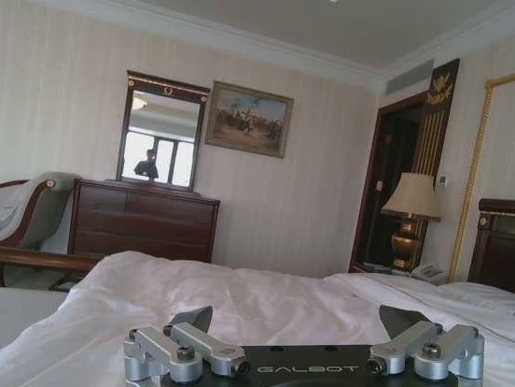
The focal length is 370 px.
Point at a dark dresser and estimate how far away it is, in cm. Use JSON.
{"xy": [118, 217], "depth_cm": 297.5}
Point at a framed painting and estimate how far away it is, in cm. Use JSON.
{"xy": [249, 121], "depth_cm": 359.8}
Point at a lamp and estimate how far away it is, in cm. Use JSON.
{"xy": [412, 201], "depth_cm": 260.5}
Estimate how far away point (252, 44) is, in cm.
351.8
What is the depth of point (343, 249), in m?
4.017
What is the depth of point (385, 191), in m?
3.860
